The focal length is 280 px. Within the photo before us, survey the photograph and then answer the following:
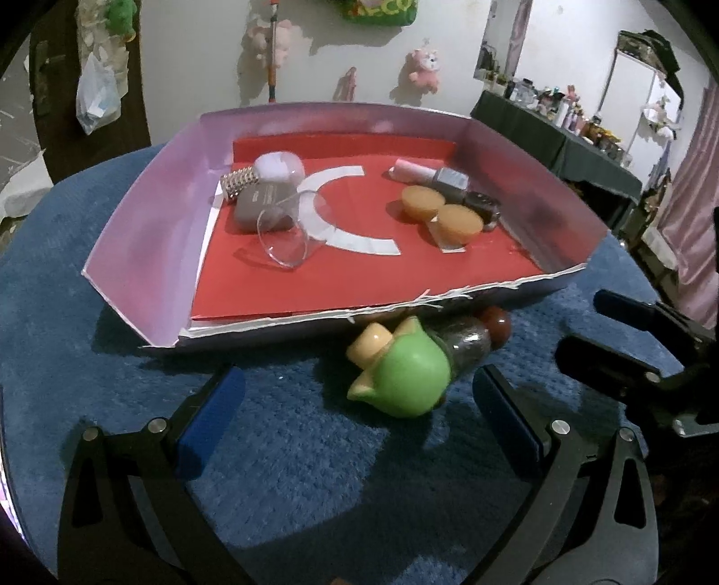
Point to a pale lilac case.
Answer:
(278, 166)

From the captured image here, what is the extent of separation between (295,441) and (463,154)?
1.140 feet

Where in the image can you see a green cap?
(404, 374)

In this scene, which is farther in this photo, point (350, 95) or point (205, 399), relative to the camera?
point (350, 95)

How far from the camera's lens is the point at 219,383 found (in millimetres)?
87

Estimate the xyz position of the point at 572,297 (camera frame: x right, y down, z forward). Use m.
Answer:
(0.191, 0.009, 0.192)

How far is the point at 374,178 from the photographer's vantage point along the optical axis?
10.44 inches

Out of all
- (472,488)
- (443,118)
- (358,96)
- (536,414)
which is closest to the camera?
(536,414)

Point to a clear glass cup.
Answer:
(287, 239)

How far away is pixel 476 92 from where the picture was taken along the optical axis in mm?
1216

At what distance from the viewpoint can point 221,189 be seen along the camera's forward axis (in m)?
0.231

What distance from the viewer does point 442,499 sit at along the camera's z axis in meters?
0.096

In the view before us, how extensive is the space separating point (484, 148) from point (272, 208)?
0.823ft

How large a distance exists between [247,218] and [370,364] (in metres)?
0.136

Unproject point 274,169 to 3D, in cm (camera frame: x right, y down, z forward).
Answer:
(-6.9, -9.9, 21.2)

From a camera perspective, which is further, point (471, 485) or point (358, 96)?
point (358, 96)

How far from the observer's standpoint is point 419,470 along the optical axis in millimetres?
105

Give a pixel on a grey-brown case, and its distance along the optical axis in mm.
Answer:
(258, 206), 186 mm

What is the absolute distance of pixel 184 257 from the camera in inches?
6.66

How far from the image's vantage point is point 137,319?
103 mm

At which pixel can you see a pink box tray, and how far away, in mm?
[148, 252], 125 mm

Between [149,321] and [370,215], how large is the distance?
0.586ft

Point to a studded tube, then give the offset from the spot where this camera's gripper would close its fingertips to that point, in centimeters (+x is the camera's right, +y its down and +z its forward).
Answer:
(238, 182), offset (-9.8, -12.1, 7.3)
